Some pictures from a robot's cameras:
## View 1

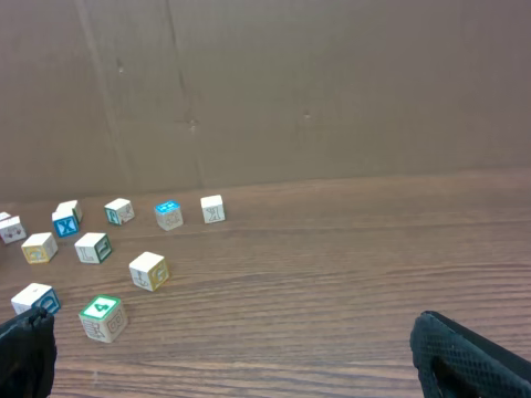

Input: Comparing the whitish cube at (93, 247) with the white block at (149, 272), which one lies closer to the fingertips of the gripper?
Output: white block
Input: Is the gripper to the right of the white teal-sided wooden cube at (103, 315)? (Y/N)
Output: Y.
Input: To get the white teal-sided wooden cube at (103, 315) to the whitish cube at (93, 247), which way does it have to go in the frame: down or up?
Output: up
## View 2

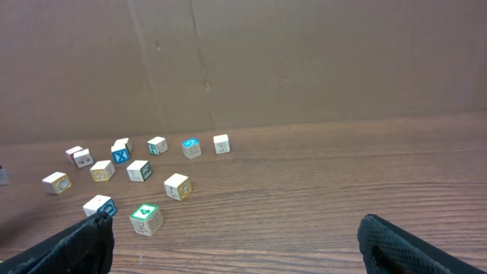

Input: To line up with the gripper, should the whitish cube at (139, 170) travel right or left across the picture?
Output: right
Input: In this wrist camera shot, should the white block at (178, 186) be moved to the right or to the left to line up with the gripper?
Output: right
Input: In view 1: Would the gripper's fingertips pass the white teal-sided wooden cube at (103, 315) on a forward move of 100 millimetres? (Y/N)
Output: N.
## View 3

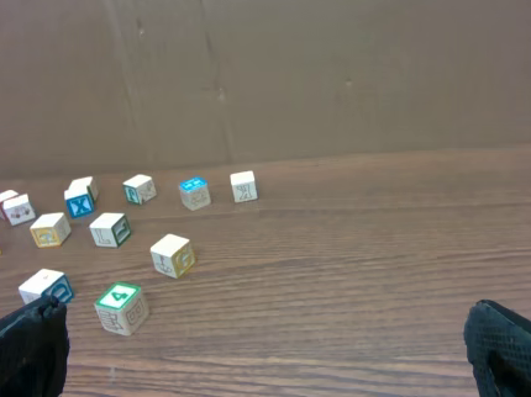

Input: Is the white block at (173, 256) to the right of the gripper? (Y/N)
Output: N.
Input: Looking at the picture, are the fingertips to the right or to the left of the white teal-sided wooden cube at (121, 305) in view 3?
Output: right
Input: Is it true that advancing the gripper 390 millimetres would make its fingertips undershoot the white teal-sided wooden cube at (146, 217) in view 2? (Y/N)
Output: N.
